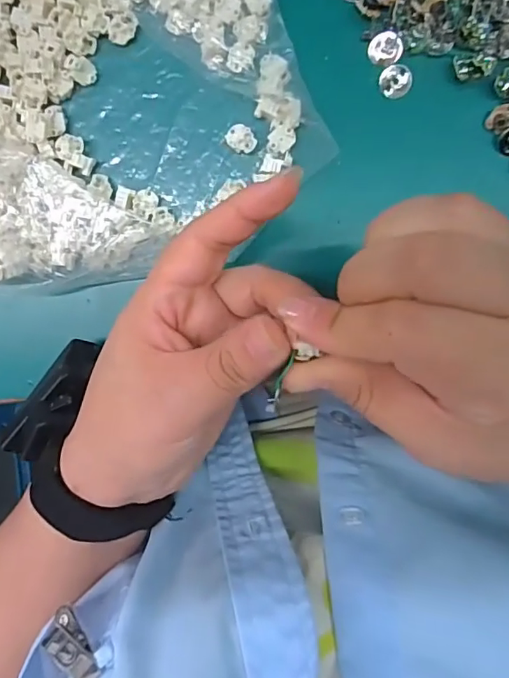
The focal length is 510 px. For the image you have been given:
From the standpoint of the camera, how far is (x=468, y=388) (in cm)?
14.9

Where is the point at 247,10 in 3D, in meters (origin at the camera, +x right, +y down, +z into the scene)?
(-0.004, -0.168, 0.251)

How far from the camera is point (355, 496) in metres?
0.248

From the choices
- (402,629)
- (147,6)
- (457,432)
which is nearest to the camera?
(457,432)

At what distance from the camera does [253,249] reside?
269 mm

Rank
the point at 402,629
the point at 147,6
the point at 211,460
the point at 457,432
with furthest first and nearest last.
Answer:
the point at 211,460, the point at 147,6, the point at 402,629, the point at 457,432

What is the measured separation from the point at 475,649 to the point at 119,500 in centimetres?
14.1

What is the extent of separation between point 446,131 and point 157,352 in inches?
7.39

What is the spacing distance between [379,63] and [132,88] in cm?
12.9

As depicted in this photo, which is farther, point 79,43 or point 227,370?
point 79,43

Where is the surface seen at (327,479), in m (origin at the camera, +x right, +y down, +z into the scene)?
(0.035, 0.068, 0.260)

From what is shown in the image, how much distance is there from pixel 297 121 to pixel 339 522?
19.1 cm

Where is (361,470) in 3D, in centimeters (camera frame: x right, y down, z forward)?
(5.2, 6.6, 26.8)

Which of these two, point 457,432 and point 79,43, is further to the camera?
point 79,43

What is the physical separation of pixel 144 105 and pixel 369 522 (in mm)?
235

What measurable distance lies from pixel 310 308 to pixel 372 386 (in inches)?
1.33

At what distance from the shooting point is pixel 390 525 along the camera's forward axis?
9.16 inches

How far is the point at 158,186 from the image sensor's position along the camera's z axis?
267 millimetres

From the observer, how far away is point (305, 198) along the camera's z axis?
0.869 feet

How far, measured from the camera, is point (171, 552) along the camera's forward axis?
0.233 meters

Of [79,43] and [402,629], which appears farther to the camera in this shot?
[79,43]

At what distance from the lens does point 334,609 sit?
20.9 cm

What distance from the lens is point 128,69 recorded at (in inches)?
10.24
